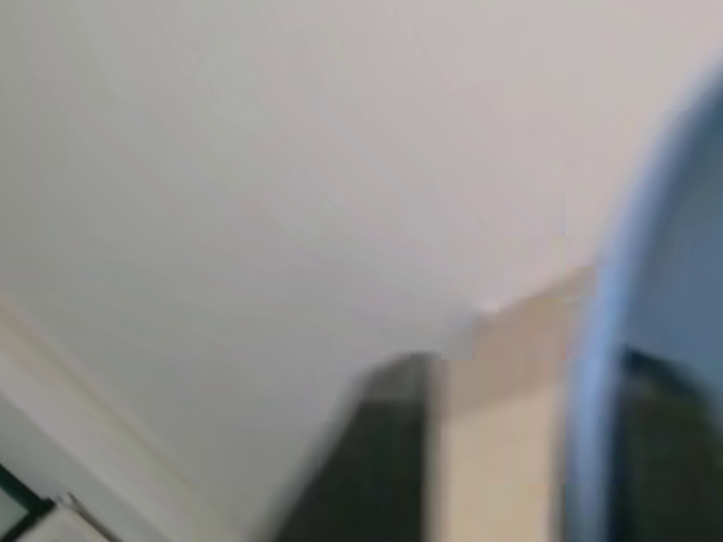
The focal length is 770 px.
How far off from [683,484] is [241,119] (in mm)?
834

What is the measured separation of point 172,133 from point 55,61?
166mm

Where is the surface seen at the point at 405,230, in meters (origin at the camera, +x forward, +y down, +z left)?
(0.850, -0.044, -0.049)

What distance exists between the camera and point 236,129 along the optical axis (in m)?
0.874

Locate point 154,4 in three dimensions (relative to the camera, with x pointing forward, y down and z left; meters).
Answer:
(0.842, -0.277, 0.214)

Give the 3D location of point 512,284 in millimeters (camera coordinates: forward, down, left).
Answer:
(824, 15, -164)

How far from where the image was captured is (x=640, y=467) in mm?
68

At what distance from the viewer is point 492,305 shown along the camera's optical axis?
2.802ft

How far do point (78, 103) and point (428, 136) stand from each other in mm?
458

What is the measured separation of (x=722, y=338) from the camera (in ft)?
0.402

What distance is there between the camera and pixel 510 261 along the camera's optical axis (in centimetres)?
80.8

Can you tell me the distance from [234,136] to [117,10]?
0.177 metres

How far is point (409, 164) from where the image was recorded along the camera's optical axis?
0.799 metres

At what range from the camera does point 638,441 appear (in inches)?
2.81

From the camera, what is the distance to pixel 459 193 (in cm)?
79.0

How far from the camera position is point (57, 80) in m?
0.966
